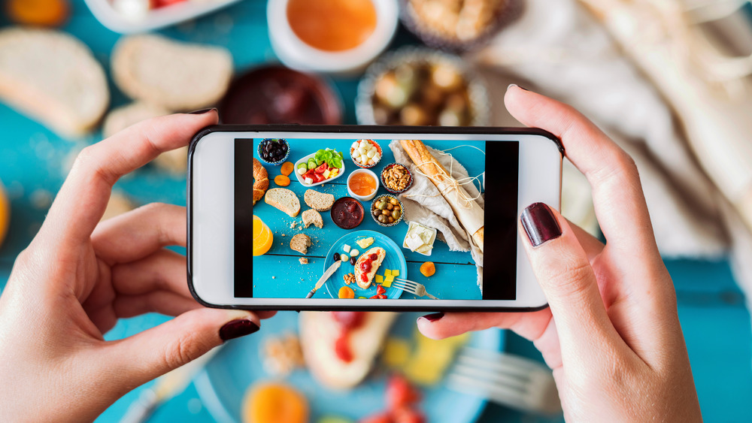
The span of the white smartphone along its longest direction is 5.9 in.
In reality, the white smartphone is 2.9 in wide.
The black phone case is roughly 2.9 in across.
